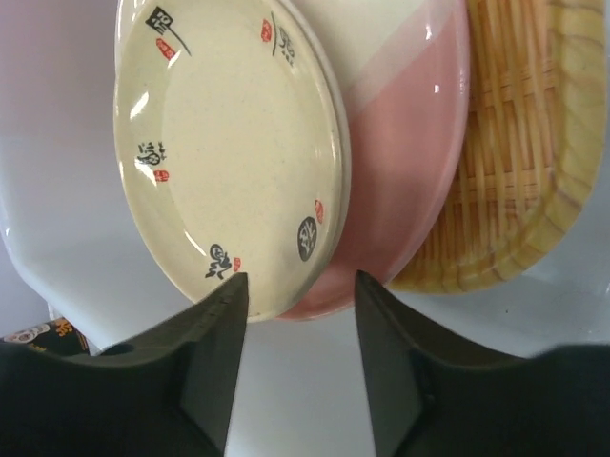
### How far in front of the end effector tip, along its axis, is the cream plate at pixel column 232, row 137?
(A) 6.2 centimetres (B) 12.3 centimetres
A

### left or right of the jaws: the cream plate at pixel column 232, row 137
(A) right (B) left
B

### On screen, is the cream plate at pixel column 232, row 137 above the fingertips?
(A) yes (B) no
A

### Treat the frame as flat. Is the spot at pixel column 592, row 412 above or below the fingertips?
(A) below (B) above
A

